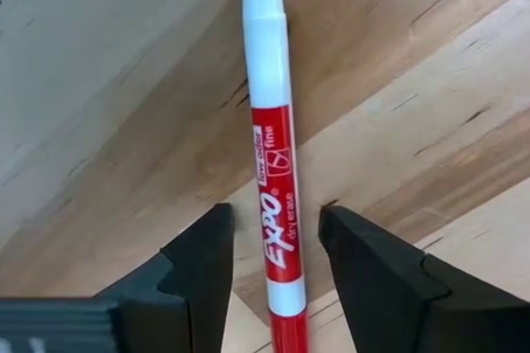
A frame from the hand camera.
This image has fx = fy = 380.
Input: how much to nudge the hand left or right for the red marker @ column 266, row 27
Tell me briefly.
Output: It comes to 8 millimetres to the left.
